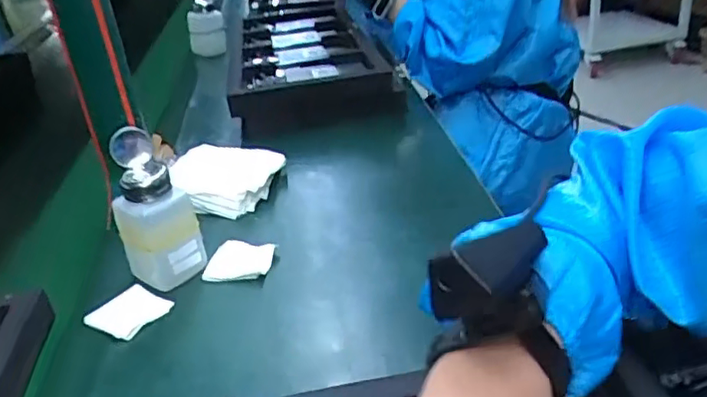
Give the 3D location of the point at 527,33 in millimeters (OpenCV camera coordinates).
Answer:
(253, -241, 888)

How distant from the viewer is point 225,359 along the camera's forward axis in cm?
44.2

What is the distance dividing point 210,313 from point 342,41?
566 millimetres

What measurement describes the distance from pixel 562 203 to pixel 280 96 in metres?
0.513

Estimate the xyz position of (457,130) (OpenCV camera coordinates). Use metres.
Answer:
(0.176, -0.115, 1.034)

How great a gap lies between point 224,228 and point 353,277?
0.519 feet

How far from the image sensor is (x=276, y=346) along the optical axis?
455 millimetres

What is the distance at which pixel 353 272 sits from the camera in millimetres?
533

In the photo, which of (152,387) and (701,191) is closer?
(701,191)

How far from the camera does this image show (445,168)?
81.0 cm

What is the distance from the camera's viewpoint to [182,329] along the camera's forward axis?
47.0 centimetres

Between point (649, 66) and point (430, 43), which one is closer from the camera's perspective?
point (430, 43)

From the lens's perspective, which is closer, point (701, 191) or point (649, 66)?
point (701, 191)

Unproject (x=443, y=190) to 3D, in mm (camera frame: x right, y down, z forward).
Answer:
(111, -10, 751)

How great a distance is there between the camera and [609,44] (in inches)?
88.10

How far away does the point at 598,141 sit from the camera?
35.9cm

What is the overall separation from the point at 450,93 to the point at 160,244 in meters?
0.579

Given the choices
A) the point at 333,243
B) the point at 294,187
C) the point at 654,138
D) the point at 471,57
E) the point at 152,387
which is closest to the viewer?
the point at 654,138

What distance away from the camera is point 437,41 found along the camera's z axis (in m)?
0.879

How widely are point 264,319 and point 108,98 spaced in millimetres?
288

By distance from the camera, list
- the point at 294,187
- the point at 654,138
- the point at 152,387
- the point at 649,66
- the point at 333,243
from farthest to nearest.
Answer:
the point at 649,66
the point at 294,187
the point at 333,243
the point at 152,387
the point at 654,138

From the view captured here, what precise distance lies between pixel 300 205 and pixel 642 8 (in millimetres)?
2228

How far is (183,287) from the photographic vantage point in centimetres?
52.5
